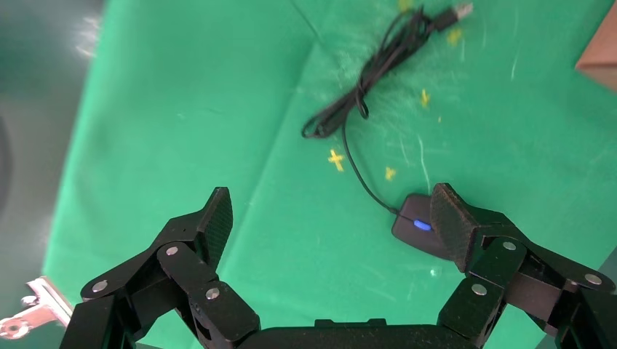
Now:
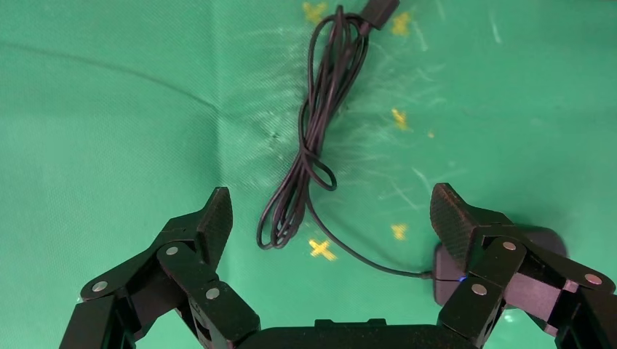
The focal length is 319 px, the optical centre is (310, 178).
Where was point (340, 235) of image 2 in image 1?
[352, 155]
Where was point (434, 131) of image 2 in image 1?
[443, 117]
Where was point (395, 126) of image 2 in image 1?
[419, 101]
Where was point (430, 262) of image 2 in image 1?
[400, 205]
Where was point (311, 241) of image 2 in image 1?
[332, 150]
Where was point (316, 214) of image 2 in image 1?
[345, 134]
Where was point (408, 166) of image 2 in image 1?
[415, 132]
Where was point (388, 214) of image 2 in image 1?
[388, 158]
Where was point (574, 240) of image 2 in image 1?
hidden
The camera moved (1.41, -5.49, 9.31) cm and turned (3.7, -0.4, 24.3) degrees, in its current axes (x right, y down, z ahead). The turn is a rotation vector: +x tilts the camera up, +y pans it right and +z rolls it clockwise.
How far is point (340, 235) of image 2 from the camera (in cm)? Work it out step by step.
Same point in image 1: (352, 155)
Lens distortion: small
With the camera's turn undone = (352, 155) rotated by (-3.7, 0.4, -24.3) degrees = (345, 159)
Disparity in y = 159 − 235 = -76 px
Pixels from centre = 159 − 178 = -19 px
Depth = (focal length × move down − pixels from centre × move ahead) ÷ disparity = (319 × (-5.49) − (-19) × 9.31) ÷ (-76) = (-1751.31 − (-176.89)) ÷ (-76) = -1574.42 ÷ (-76) = 20.7 cm
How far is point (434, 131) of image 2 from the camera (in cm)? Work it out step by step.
Same point in image 1: (443, 117)
Lens distortion: small
With the camera's turn undone = (443, 117) rotated by (-3.7, 0.4, -24.3) degrees = (411, 88)
Disparity in y = 88 − 131 = -43 px
Pixels from centre = 88 − 178 = -90 px
Depth = (focal length × move down − pixels from centre × move ahead) ÷ disparity = (319 × (-5.49) − (-90) × 9.31) ÷ (-43) = (-1751.31 − (-837.9)) ÷ (-43) = -913.41 ÷ (-43) = 21.2 cm
